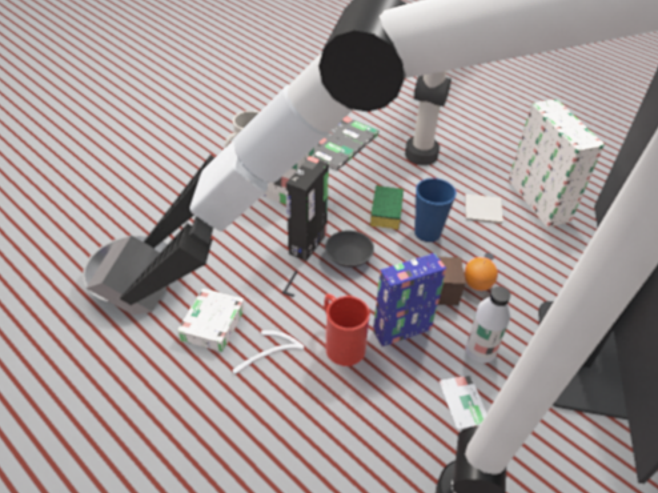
> Is the point at (293, 273) located more distant from the camera compared to the point at (381, 309)? (yes/no)
yes
> The cup @ (432, 212) is how far from the camera? Give it in meters.
1.11 m
> Report the depth value at the box @ (554, 161). Give it in meters.
1.16 m
> Is it the book @ (344, 143) or the point at (349, 297) that's closer to the camera?
the point at (349, 297)
> From the camera's viewpoint, is the point at (409, 100) closer in than the point at (404, 331)? (yes/no)
no
